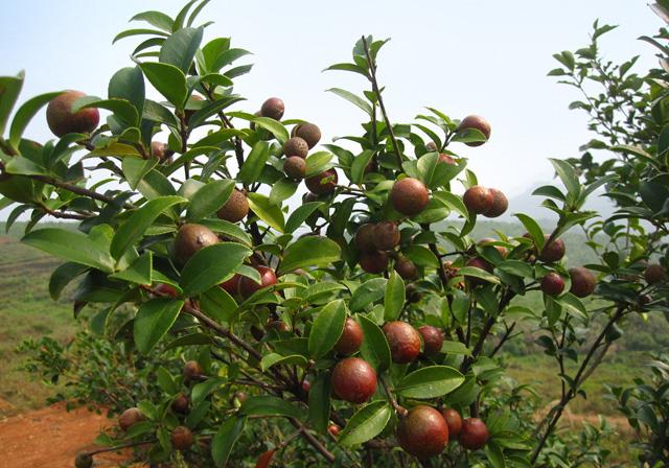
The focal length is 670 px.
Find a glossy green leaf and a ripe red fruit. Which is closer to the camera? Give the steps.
Glossy green leaf: pixel (155, 322), depth ≈ 40.6 cm
Ripe red fruit: pixel (70, 118), depth ≈ 49.1 cm
Depths: 40.6 < 49.1
Closer: glossy green leaf
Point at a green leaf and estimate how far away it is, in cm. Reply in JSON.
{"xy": [70, 248], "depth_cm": 39.5}
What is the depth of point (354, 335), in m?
0.487
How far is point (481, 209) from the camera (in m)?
0.650
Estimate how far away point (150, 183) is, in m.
0.475
